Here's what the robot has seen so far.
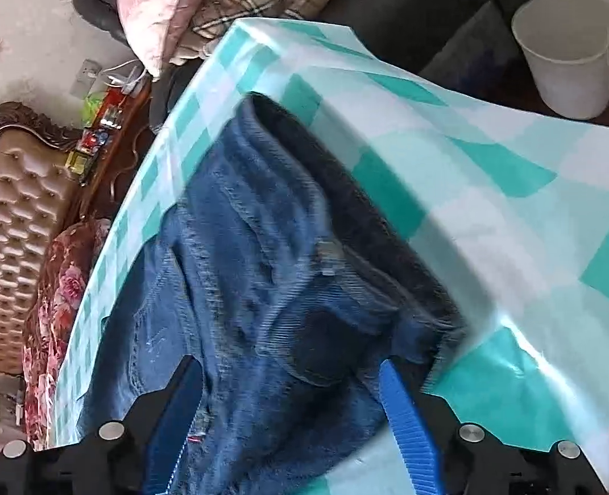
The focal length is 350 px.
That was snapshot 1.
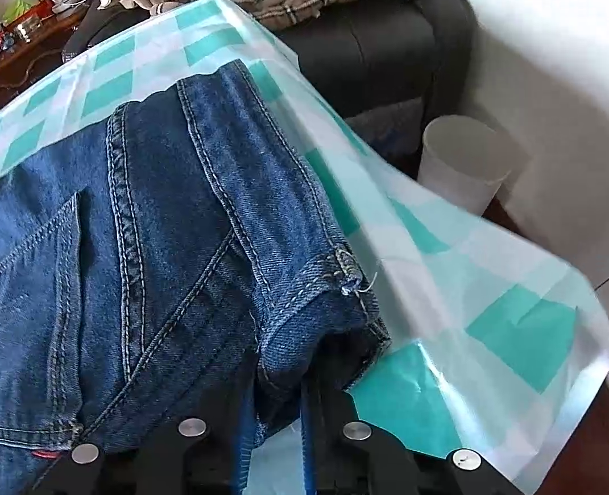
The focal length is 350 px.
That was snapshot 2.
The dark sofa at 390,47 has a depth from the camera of 25.0 inches.
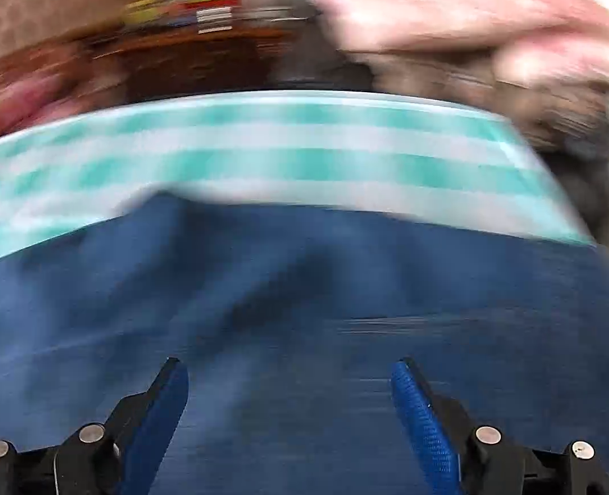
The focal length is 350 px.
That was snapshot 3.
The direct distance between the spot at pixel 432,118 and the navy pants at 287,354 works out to 14.1 inches.
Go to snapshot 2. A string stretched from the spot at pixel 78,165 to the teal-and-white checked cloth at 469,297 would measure 9.4 inches.
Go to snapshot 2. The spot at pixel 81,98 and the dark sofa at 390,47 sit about 23.5 inches from each other.
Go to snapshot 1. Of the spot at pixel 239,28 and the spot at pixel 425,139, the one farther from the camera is the spot at pixel 239,28.
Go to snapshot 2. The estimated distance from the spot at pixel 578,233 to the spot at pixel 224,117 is 33.9 inches.
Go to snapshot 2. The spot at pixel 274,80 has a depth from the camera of 9.1 inches.
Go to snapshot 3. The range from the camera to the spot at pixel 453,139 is 14.5 inches.
